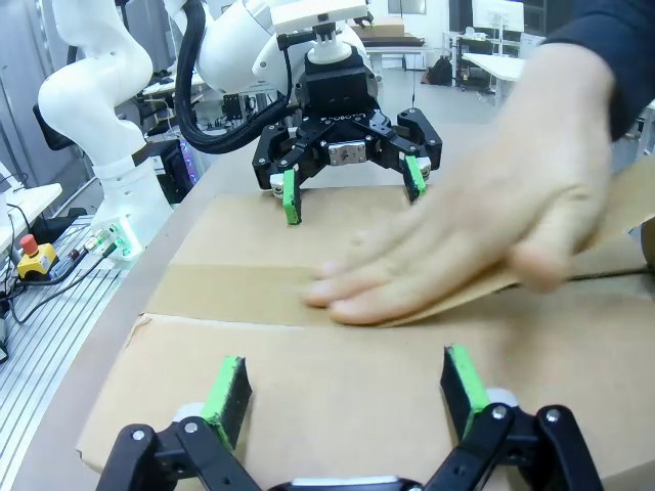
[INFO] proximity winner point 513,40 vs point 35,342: point 35,342
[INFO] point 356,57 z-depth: 27.9 centimeters
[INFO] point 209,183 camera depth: 58.0 centimeters
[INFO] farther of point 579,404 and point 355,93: point 355,93
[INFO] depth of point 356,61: 27.6 centimeters
